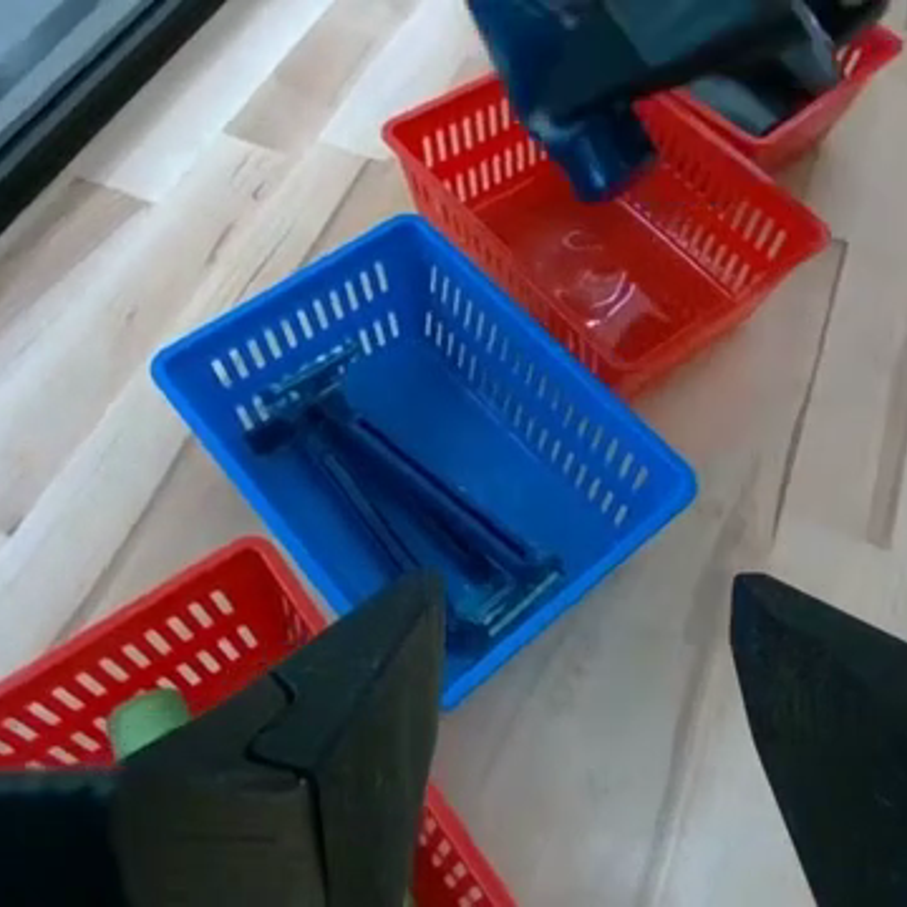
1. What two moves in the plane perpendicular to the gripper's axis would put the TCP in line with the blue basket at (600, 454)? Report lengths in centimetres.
right: 2cm and down: 4cm
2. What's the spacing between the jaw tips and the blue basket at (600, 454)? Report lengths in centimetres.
approx. 19cm
